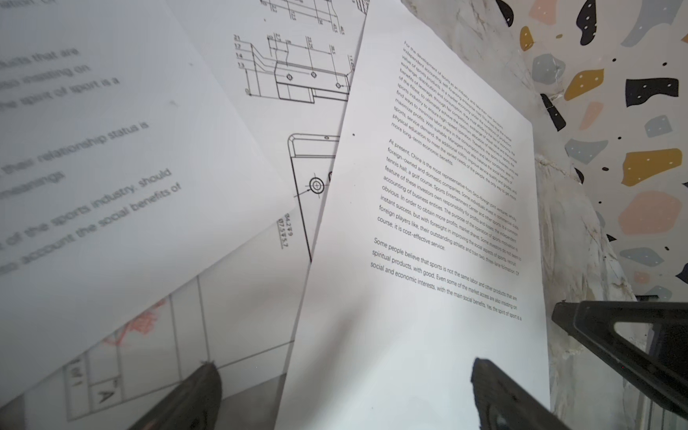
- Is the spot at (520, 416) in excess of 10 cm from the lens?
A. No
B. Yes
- A. No
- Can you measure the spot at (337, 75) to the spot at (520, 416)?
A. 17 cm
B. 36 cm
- A. 17 cm
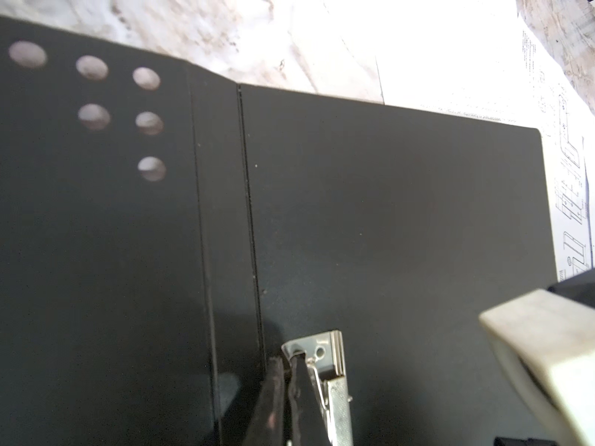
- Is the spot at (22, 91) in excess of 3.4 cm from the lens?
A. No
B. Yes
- B. Yes
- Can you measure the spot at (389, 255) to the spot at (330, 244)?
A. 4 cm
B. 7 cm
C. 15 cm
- A. 4 cm
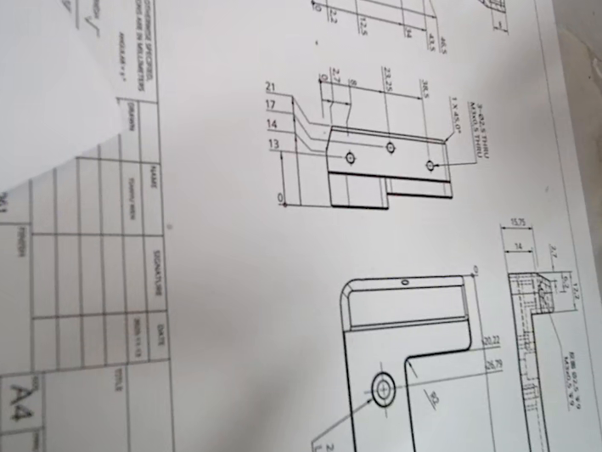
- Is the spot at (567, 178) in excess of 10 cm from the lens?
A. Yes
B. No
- A. Yes
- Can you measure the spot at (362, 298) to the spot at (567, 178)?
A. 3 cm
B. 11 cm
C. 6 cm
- B. 11 cm
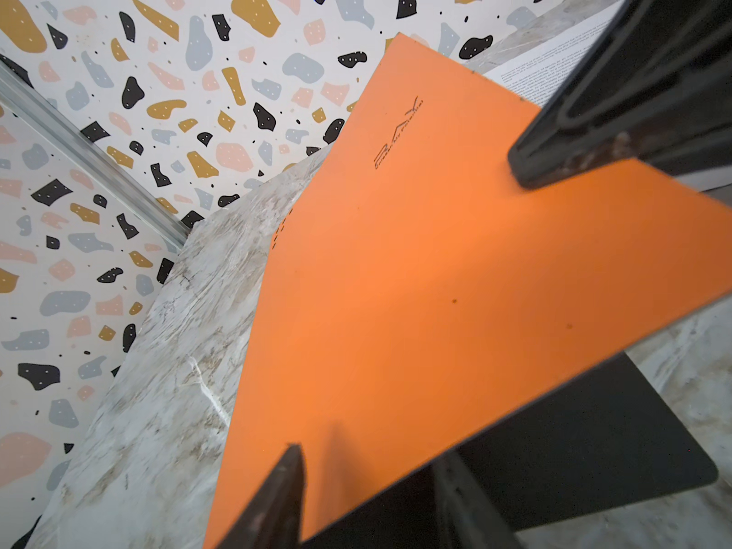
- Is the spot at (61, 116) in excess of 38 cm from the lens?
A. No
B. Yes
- B. Yes
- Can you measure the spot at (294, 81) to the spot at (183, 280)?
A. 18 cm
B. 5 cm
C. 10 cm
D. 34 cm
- D. 34 cm
